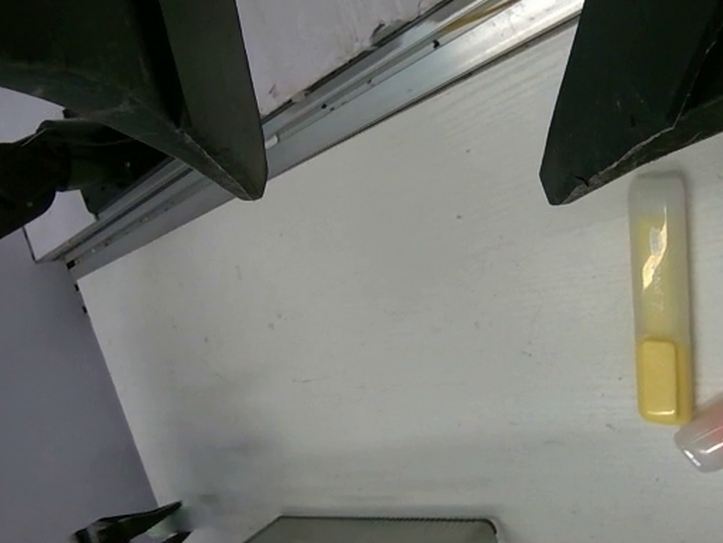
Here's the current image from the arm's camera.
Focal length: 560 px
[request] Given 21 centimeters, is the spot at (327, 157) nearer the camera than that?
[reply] No
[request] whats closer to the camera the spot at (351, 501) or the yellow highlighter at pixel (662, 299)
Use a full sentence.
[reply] Checking the spot at (351, 501) against the yellow highlighter at pixel (662, 299), the one with less depth is the yellow highlighter at pixel (662, 299).
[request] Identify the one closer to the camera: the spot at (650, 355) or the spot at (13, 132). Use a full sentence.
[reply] Of the spot at (650, 355) and the spot at (13, 132), the one in front from the camera's view is the spot at (650, 355).
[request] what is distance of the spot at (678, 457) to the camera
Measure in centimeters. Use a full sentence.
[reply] From where the picture was taken, the spot at (678, 457) is about 27.2 centimeters away.
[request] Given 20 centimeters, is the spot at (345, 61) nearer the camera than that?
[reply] No
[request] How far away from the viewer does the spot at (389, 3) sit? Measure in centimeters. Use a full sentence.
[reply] The spot at (389, 3) has a depth from the camera of 30.8 centimeters.
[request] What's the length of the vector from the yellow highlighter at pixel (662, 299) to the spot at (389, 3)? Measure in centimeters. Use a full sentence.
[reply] The yellow highlighter at pixel (662, 299) and the spot at (389, 3) are 21.4 centimeters apart.
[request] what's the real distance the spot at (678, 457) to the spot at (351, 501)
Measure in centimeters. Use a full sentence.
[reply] A string stretched from the spot at (678, 457) to the spot at (351, 501) would measure 25.8 centimeters.
